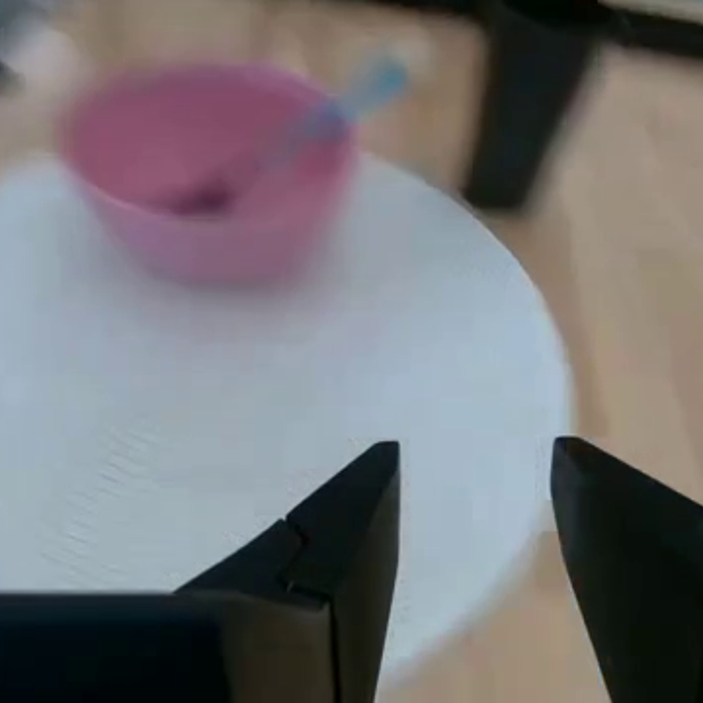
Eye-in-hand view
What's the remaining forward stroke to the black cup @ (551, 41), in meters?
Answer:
0.283 m forward.
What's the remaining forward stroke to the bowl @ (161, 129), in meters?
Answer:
0.287 m forward.
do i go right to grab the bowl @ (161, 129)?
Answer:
No
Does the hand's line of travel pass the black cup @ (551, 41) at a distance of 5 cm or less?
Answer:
No
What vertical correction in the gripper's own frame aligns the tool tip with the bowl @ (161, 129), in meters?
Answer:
0.050 m up.
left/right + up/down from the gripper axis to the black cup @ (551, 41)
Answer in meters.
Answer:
0.065 m right, 0.095 m up.
